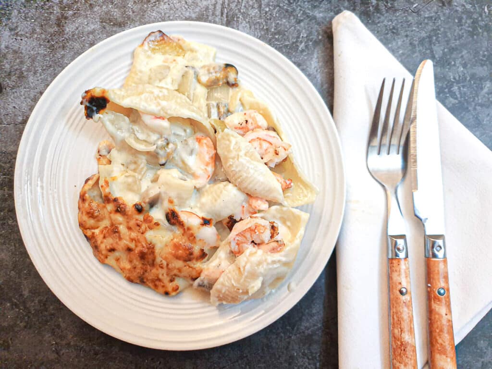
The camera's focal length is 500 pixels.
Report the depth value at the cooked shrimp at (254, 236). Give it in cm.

32.4 centimetres

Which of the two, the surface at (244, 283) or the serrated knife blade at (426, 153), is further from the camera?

the serrated knife blade at (426, 153)

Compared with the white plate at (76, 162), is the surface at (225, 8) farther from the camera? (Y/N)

Y

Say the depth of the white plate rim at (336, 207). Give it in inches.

14.3 inches

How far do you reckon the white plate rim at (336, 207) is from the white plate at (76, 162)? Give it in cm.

19.2 centimetres

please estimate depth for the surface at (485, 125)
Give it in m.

0.407 metres

